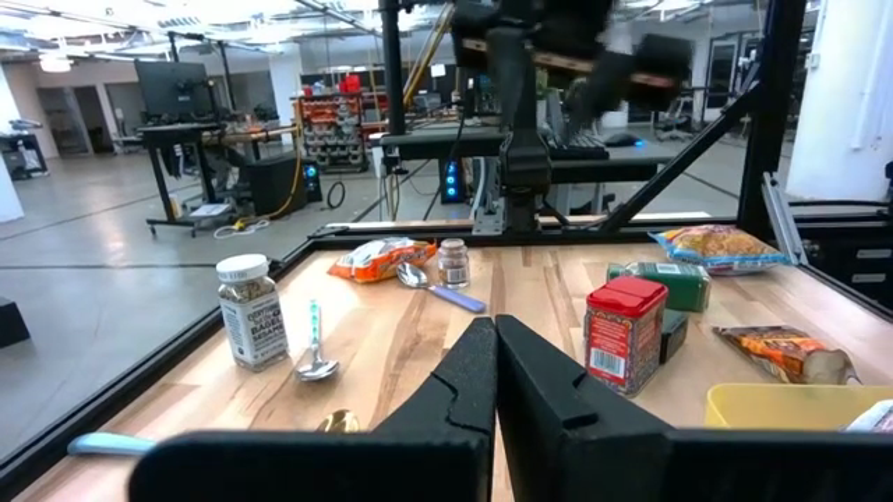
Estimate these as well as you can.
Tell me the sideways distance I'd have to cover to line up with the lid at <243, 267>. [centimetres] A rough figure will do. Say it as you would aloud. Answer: left: twenty-one centimetres
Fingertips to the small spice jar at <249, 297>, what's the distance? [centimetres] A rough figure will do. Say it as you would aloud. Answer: thirty-eight centimetres
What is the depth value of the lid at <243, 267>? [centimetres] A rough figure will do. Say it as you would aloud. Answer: forty-two centimetres
